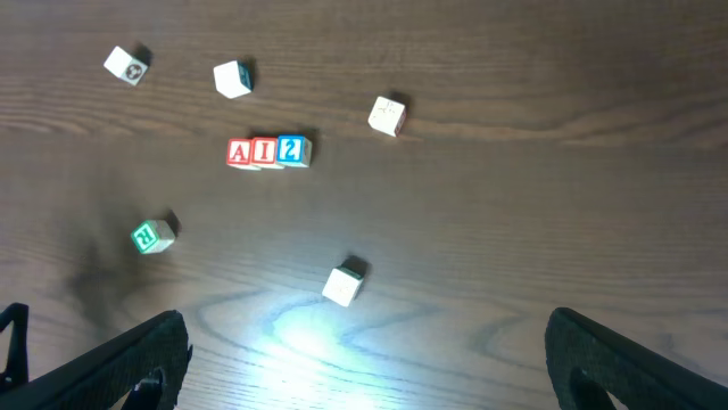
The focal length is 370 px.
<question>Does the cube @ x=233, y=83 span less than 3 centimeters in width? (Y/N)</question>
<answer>N</answer>
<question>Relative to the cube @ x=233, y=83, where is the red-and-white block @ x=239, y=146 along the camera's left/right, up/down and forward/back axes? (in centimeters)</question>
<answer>right by 0.9, down by 7.4, back by 0.7</answer>
